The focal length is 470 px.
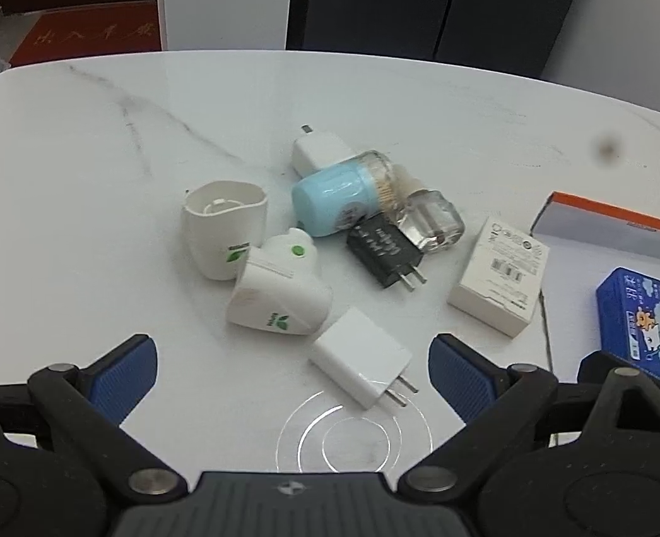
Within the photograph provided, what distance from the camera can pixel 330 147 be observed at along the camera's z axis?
36.0cm

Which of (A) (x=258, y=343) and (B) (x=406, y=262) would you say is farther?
(B) (x=406, y=262)

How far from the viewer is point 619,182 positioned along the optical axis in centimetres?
45.0

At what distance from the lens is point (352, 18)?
1183 millimetres

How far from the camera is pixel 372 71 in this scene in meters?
0.481

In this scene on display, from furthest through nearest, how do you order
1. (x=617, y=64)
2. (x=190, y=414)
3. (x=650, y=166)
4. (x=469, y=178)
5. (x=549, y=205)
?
(x=617, y=64)
(x=650, y=166)
(x=469, y=178)
(x=549, y=205)
(x=190, y=414)

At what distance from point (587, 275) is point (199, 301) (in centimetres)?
31.1

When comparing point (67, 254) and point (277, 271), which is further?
point (67, 254)

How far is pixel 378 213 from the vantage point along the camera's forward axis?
0.335 meters

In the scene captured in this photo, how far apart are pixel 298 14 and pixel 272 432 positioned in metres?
1.199

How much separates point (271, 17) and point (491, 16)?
2.111 ft

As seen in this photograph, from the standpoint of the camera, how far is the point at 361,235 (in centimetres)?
32.6

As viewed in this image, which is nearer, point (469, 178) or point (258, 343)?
point (258, 343)

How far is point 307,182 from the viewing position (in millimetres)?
318

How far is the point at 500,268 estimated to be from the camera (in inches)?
12.68

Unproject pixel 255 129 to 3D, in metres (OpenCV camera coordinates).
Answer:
(-0.065, -0.122, 0.400)

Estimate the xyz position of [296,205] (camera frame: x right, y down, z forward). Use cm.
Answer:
(-2.3, -4.5, 33.3)

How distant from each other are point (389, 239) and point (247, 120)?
0.587 feet

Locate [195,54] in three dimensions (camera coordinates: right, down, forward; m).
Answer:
(-0.143, -0.229, 0.457)

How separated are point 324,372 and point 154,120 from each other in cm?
27.0

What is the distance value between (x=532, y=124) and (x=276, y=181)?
30.4 centimetres

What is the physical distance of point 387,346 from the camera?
0.909 feet

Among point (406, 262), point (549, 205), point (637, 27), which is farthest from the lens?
point (637, 27)
